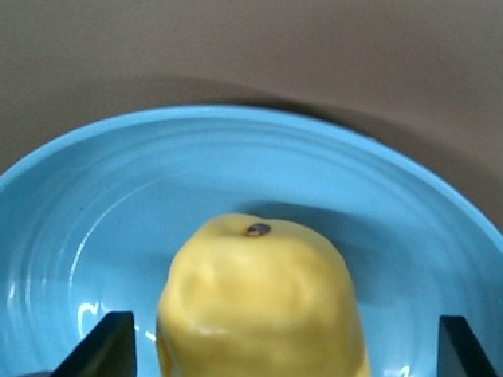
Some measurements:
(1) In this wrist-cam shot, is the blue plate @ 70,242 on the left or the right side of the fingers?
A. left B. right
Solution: A.
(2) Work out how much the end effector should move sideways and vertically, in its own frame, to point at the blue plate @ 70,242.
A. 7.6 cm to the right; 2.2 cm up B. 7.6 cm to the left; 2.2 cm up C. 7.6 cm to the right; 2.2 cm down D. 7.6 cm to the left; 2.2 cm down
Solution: B.
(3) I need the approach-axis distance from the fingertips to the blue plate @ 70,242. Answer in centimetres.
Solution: 1.6 cm
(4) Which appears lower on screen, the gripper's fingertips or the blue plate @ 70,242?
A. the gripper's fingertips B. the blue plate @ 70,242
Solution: A.
